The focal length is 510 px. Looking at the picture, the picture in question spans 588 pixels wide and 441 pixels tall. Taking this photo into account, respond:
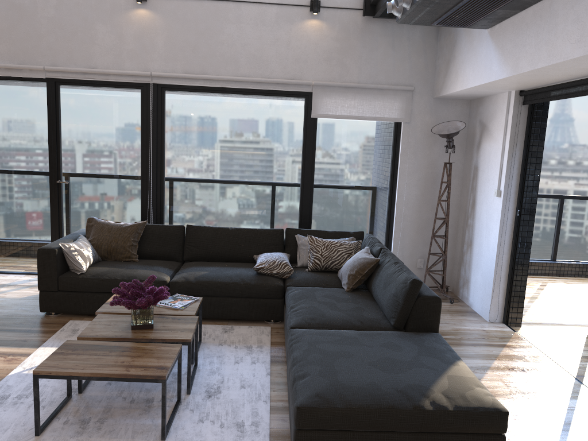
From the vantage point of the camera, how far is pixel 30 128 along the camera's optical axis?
521cm

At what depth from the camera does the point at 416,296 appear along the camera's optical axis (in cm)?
331

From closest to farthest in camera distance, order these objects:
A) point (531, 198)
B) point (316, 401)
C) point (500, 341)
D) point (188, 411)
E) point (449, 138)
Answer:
point (316, 401), point (188, 411), point (500, 341), point (531, 198), point (449, 138)

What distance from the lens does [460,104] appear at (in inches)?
208

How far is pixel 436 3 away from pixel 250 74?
89.8 inches

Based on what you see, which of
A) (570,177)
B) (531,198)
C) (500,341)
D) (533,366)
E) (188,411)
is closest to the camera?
(188,411)

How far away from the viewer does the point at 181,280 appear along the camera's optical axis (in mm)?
4251

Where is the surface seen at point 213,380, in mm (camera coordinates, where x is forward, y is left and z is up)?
(3237, 509, -967)

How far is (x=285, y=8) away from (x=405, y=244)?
2.73m

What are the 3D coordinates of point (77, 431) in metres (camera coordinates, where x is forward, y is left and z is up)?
(2.61, 1.11, -1.04)

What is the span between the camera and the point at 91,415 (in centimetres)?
276

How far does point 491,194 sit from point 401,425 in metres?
2.96

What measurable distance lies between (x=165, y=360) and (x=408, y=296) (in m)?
1.58

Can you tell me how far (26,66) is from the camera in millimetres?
5005

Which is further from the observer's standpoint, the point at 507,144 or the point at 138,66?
the point at 138,66

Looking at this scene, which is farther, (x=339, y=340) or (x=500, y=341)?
(x=500, y=341)

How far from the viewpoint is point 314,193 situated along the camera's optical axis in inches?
215

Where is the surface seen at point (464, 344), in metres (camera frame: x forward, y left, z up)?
(4.07, -1.36, -0.93)

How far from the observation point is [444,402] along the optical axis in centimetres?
238

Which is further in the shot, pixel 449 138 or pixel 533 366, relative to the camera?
pixel 449 138

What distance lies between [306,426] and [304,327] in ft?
3.41

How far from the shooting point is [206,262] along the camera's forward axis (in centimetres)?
482

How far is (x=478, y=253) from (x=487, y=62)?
1.84m
